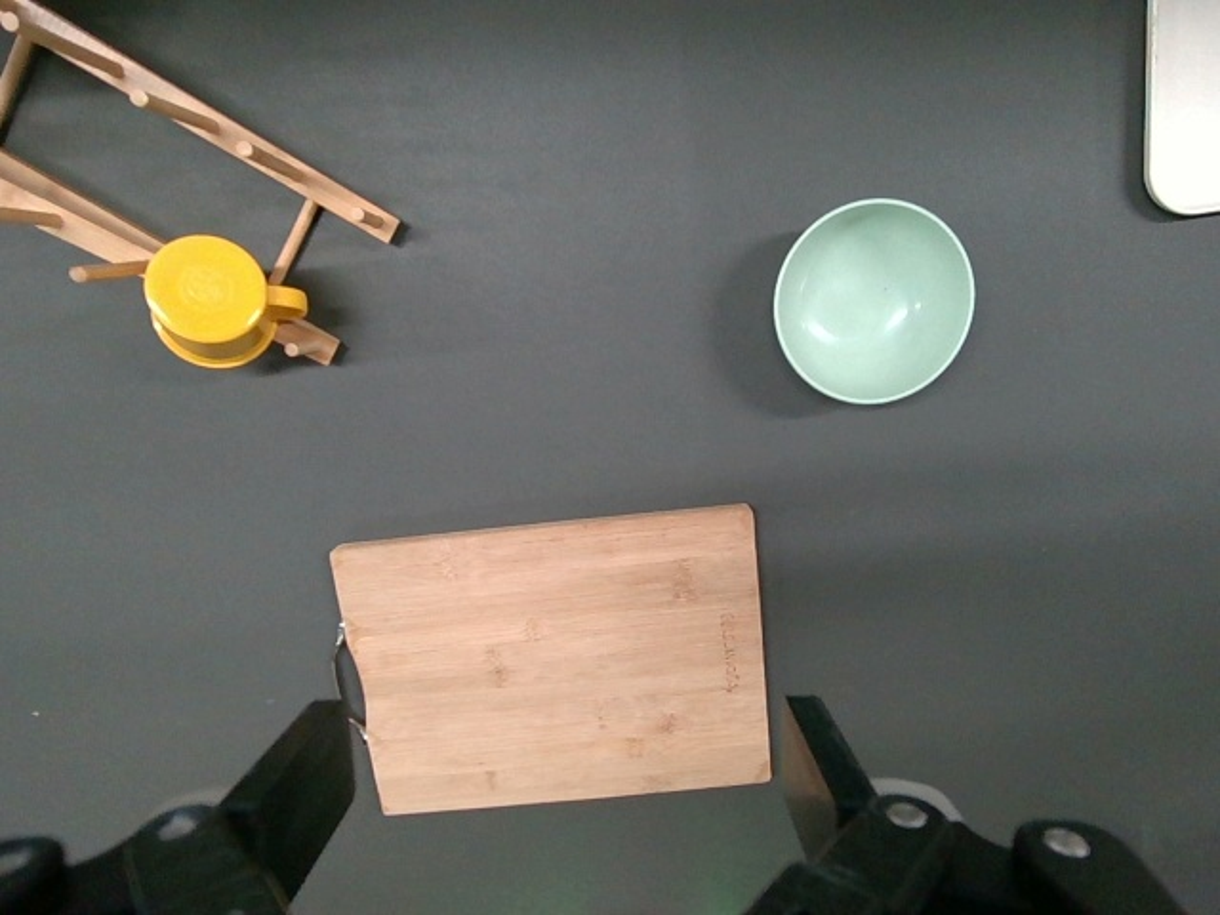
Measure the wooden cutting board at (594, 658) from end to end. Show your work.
Real size: about 32.4 cm
Endpoints: (360, 681), (760, 643)
Apparent size = sqrt((760 - 360)^2 + (681 - 643)^2) = 402 px
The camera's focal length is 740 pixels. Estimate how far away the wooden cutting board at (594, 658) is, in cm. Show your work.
Depth = focal length * real size / apparent size = 740 * 32.4 / 402 = 59.6 cm
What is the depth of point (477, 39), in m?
0.512
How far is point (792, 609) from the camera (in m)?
0.595
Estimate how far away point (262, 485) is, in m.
0.578
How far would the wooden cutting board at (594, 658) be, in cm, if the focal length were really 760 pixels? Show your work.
Depth = focal length * real size / apparent size = 760 * 32.4 / 402 = 61.3 cm
